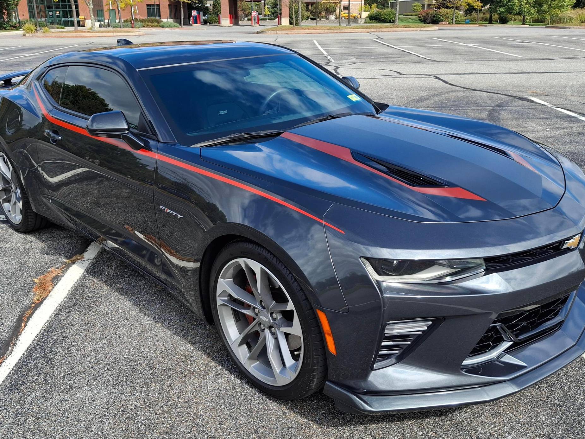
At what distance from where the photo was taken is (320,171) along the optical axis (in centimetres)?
250

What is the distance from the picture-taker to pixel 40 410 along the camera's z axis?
101 inches

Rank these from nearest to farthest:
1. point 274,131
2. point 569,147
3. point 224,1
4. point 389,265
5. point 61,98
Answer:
point 389,265 → point 274,131 → point 61,98 → point 569,147 → point 224,1

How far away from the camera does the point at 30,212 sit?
446 centimetres

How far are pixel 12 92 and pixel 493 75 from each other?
1089 centimetres

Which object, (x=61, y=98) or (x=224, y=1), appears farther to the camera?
(x=224, y=1)

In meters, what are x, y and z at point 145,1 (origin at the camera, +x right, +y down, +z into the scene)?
(-18.16, -26.89, 66.83)

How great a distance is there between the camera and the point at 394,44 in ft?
77.2

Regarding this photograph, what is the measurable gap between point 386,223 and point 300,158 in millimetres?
701

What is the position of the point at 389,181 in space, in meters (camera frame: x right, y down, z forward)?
(0.43, -0.17, 2.42)

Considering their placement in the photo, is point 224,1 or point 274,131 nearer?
point 274,131

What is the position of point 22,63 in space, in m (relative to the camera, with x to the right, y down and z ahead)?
(-8.91, -5.16, 17.93)

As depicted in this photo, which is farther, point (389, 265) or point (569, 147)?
point (569, 147)

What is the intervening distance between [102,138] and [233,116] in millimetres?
825

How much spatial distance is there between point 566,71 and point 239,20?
72407mm

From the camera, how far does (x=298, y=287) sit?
2223 millimetres

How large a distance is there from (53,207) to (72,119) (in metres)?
0.74

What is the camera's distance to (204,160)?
8.90 feet

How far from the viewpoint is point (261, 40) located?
30.0 meters

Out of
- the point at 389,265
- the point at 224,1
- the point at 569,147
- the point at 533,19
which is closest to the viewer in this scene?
the point at 389,265

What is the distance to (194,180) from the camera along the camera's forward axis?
2.69 m

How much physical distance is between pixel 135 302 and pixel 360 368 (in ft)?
6.23

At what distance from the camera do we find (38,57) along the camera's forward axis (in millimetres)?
20199
